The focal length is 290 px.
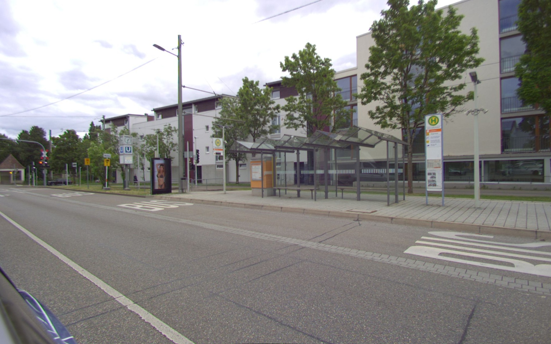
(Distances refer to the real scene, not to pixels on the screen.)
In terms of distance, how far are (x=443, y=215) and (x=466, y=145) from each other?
16.6m

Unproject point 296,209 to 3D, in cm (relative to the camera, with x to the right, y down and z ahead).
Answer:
(88, 131, 1017)

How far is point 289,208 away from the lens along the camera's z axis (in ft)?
34.0

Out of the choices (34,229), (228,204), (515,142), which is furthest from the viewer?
(515,142)

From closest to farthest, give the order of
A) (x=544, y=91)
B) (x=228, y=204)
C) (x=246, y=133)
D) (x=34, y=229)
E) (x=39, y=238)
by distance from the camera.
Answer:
1. (x=39, y=238)
2. (x=34, y=229)
3. (x=228, y=204)
4. (x=544, y=91)
5. (x=246, y=133)

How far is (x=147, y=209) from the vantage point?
12.7 metres

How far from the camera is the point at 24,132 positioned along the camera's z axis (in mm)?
64251

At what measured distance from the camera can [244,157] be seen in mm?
30974

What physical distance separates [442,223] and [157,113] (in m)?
42.7

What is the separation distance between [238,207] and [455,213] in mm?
7696

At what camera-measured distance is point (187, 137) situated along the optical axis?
3939 cm

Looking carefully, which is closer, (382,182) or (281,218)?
(281,218)

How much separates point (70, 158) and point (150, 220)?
54112 millimetres

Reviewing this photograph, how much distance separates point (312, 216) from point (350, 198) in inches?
140

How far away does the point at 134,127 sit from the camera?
1841 inches

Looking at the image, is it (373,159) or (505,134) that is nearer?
(505,134)

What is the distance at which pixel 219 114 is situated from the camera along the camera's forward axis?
31.4 m

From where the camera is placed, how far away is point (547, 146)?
20.3 m

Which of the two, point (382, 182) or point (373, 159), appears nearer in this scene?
point (382, 182)

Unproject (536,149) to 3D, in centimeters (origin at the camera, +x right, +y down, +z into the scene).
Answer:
(1731, -139, 1872)

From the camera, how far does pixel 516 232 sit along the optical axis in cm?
623

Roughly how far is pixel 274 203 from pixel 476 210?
22.4 ft

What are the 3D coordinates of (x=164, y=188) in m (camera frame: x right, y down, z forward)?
(-7.32, 1.15, 19.74)
